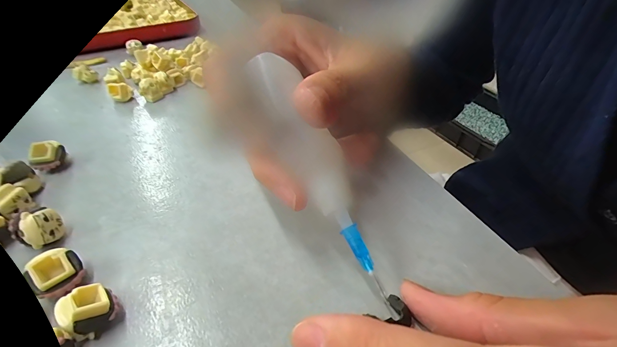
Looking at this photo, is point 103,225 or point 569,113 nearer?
point 103,225

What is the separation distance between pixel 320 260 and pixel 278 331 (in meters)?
0.03

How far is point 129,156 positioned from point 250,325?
0.13 meters

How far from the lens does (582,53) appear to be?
17.7 centimetres

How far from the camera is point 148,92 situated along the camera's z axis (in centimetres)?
22.9

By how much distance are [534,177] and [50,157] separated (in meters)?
0.32

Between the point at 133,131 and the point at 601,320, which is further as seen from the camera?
the point at 133,131

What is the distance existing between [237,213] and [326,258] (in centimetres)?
4.8

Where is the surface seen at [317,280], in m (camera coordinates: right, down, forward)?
(0.003, 0.043, 0.124)

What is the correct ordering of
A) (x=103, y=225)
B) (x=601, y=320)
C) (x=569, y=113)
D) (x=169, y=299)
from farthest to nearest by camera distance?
1. (x=569, y=113)
2. (x=103, y=225)
3. (x=169, y=299)
4. (x=601, y=320)

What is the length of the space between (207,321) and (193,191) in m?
0.07

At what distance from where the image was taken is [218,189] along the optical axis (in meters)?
0.16

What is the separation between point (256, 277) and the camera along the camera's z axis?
125 millimetres

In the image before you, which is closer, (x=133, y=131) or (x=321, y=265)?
(x=321, y=265)

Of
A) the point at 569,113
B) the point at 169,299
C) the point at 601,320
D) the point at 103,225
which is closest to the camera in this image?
the point at 601,320

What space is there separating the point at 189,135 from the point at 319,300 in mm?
136

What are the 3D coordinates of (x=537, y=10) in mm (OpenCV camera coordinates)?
(145, -103, 196)

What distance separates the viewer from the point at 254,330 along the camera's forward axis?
0.11 m

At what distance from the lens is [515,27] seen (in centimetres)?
21.1

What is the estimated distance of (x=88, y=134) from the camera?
7.87 inches

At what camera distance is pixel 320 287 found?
0.400 ft

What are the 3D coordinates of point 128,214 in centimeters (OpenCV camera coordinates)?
(-8.6, 1.9, 14.9)

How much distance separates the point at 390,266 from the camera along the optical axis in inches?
5.08
